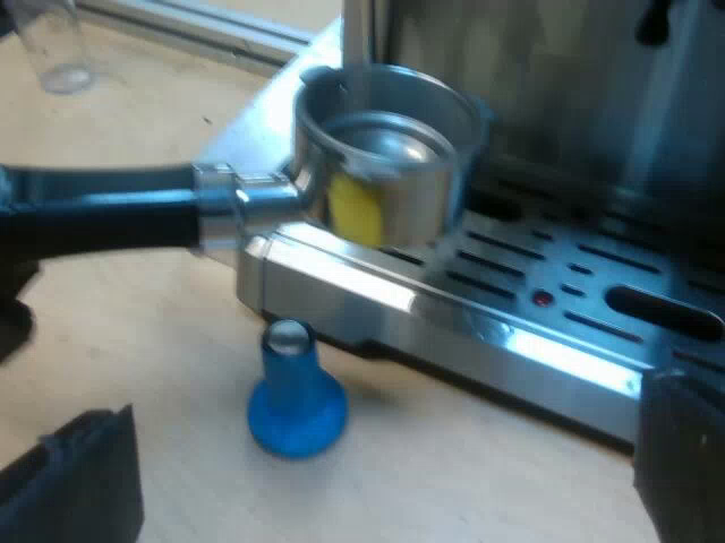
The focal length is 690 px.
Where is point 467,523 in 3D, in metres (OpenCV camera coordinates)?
(0.044, 0.111, 0.323)

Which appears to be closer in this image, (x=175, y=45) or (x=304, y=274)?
(x=304, y=274)

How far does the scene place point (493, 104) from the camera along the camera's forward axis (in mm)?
388

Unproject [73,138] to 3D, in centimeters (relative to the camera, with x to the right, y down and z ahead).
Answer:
(-21.7, -10.6, 50.6)

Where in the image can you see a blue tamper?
(293, 397)

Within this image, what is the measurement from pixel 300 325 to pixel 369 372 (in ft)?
0.254

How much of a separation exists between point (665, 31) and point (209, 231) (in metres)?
0.185

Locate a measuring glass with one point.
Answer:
[51,44]

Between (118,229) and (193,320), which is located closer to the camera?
(118,229)

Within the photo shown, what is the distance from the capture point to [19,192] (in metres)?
0.195

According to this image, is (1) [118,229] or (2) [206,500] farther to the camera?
(2) [206,500]

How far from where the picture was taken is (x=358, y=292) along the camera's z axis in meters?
0.347

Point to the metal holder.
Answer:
(385,147)

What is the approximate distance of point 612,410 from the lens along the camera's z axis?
321 millimetres

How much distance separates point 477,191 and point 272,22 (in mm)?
322

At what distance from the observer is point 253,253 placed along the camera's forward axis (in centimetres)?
36.5

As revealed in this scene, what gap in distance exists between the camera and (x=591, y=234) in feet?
1.209

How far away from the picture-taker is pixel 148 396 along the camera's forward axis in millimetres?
366

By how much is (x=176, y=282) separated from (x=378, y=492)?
0.589 ft

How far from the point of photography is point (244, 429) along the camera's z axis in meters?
0.354
